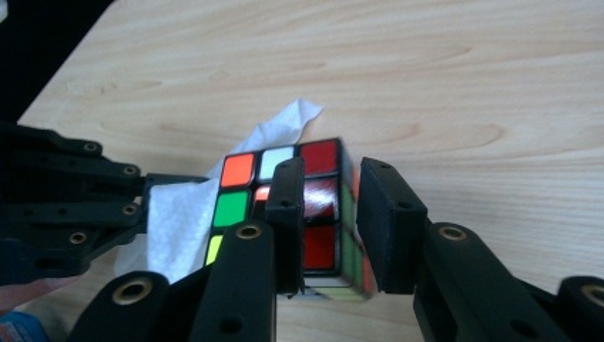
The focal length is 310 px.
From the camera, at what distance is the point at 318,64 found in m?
0.238

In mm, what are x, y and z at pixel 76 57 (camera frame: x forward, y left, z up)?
(435, 319, 160)

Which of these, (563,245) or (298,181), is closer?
(298,181)

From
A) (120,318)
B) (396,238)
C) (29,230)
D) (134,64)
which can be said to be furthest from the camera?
(134,64)

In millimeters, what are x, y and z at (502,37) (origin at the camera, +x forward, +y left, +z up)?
(189, -123, 82)

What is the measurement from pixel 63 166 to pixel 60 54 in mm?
481

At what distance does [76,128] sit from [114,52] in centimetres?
12.5

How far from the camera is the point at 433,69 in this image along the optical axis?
0.196 metres

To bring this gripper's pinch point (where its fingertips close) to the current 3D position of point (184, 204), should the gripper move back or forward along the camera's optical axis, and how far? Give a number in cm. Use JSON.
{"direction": "forward", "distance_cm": 2.8}

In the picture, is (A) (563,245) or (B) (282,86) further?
(B) (282,86)

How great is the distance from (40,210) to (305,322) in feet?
0.399

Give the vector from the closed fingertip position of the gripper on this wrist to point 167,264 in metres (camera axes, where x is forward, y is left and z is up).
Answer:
(0.009, 0.062, -0.030)

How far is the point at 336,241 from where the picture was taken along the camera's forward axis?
8.8 cm

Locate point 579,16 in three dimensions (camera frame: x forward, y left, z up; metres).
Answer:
(0.177, -0.159, 0.088)

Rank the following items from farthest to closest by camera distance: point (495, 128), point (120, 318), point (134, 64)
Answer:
1. point (134, 64)
2. point (495, 128)
3. point (120, 318)

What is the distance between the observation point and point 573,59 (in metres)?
0.165

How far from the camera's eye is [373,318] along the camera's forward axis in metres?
0.139

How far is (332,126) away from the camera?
203 millimetres

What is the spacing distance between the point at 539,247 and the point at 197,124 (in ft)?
0.777

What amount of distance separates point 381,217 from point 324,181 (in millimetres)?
26

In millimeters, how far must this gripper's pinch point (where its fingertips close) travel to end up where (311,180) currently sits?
12

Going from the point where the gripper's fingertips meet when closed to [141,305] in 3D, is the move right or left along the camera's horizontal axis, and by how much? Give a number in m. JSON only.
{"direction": "left", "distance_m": 0.036}

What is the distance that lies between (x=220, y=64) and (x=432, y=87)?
0.628 feet

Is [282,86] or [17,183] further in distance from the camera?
[282,86]

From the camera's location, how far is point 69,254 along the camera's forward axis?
113 mm

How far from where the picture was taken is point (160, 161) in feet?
0.822

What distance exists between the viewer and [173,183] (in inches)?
6.10
